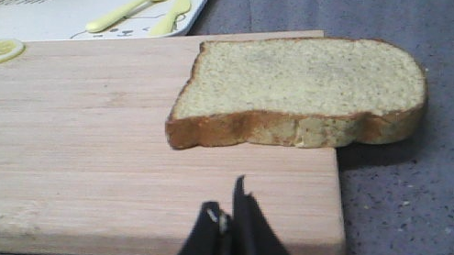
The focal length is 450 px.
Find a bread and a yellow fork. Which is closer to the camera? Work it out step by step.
Bread: at (298, 89), depth ≈ 25.7 cm
Yellow fork: at (131, 5), depth ≈ 51.9 cm
Compare the depths: 25.7 < 51.9
Closer to the camera: bread
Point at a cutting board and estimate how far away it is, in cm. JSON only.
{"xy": [70, 159], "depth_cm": 25.1}
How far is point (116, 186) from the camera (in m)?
0.226
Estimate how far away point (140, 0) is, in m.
0.534
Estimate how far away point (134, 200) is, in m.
0.215
